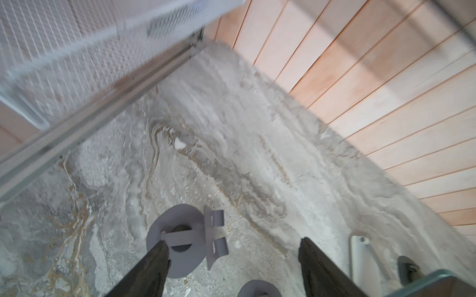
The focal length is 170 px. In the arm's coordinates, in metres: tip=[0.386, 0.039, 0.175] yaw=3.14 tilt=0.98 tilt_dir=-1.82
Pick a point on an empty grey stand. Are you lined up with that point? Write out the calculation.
Empty grey stand: at (180, 239)
Spot straight below the gripper: (189, 246)
Offset right in the image ≈ -0.014 m
Offset up in the image ≈ 0.009 m
Image right, in the arm's axes = (cos(yaw), sin(yaw)) = (cos(3.14), sin(3.14)) = (-1.000, 0.002)
Image up, in the arm's axes = (-sin(yaw), cos(yaw)) = (-0.002, -1.000)
Move = offset right * image right + offset up * image up = -0.014 * (-1.000, 0.002) + 0.009 * (-0.002, -1.000) = (0.014, -0.009) m
New position = tip + move = (0.386, 0.039) + (0.014, -0.009) = (0.400, 0.030) m
Length of the move = sqrt(0.014^2 + (-0.009)^2) = 0.017 m
Lined up (within 0.02 m)? 0.017 < 0.02, so yes
